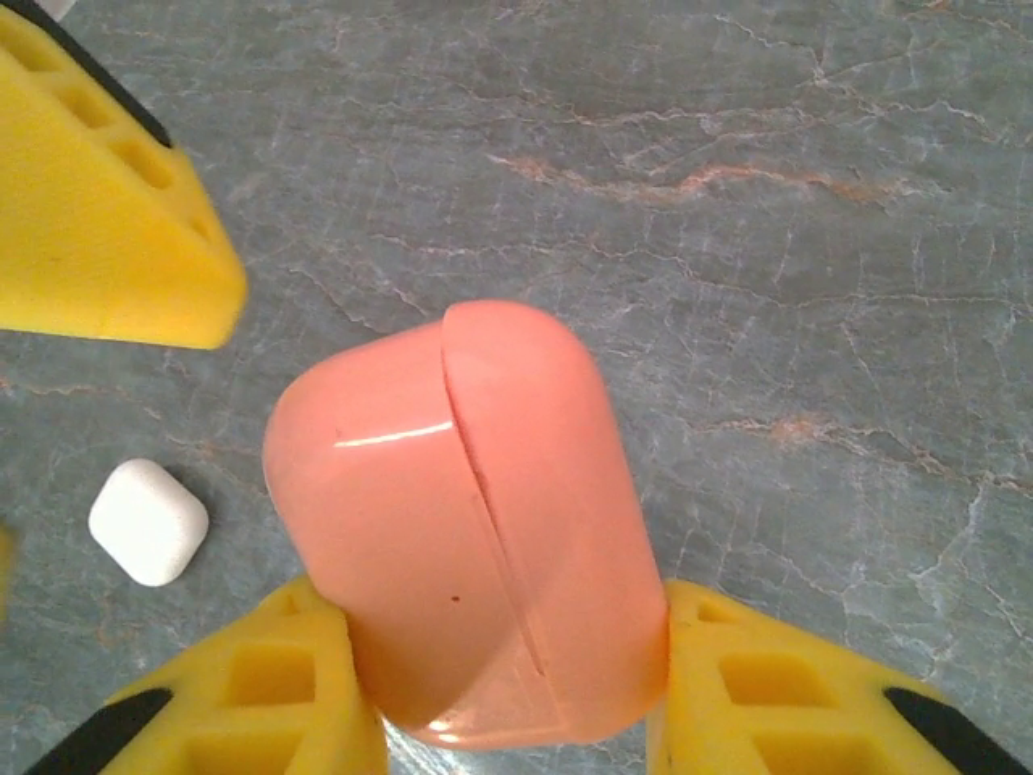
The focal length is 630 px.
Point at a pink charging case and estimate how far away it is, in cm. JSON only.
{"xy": [449, 480], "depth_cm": 6.9}
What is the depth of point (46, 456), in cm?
34.2
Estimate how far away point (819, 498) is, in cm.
22.7
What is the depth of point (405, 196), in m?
0.312
